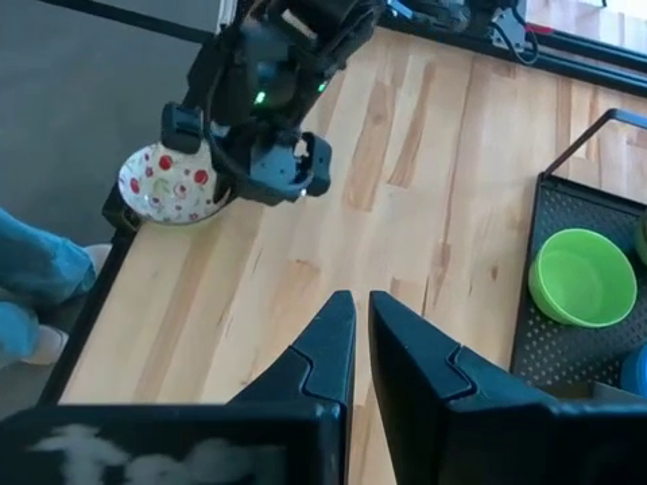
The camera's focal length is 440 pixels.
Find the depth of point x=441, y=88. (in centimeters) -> roughly 66.9 cm
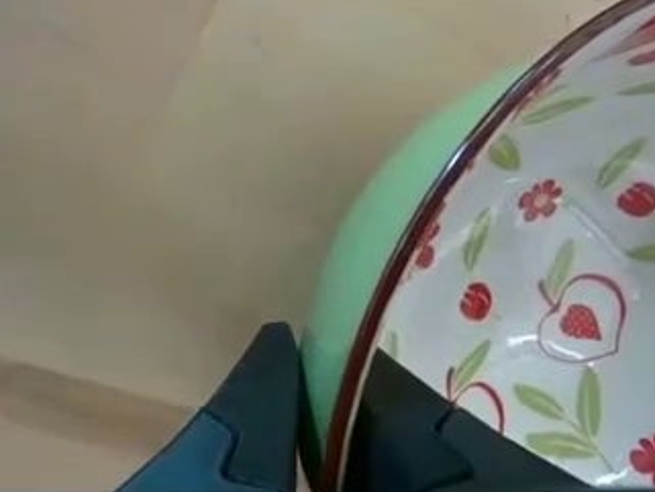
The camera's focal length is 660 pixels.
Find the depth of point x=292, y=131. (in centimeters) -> roughly 12.2 cm
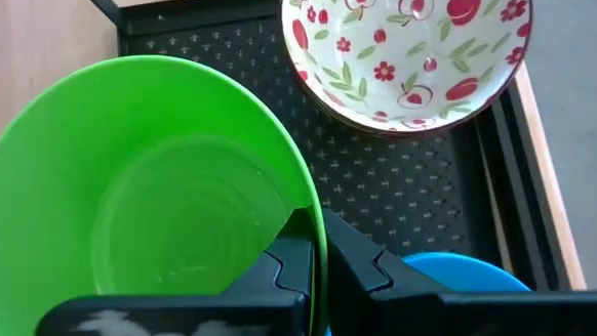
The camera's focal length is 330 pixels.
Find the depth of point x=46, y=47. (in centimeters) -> roughly 24.1 cm
